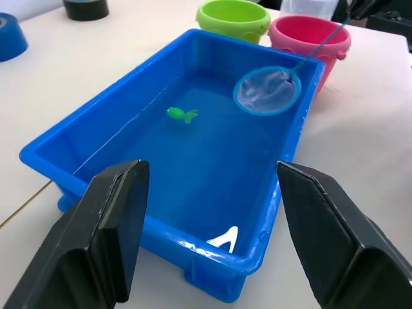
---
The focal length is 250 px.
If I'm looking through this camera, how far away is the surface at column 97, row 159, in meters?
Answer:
0.248
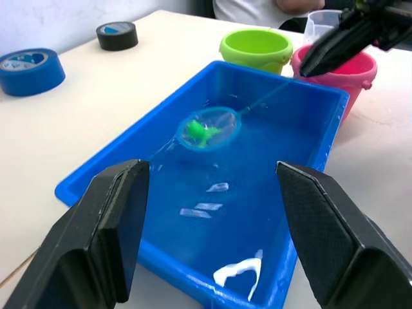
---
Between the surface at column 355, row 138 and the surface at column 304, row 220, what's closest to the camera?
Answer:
surface at column 304, row 220
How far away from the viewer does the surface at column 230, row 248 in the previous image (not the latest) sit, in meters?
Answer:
0.200
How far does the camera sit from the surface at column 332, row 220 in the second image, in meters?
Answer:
0.062
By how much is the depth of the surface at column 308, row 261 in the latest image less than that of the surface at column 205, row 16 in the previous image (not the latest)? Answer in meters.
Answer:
0.267
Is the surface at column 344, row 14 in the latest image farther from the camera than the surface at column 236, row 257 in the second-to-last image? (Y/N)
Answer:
Y
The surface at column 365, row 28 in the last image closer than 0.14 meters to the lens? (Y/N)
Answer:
N
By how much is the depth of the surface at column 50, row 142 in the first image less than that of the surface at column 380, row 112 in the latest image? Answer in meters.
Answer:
0.199
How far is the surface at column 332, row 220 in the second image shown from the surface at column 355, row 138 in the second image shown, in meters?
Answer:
0.342
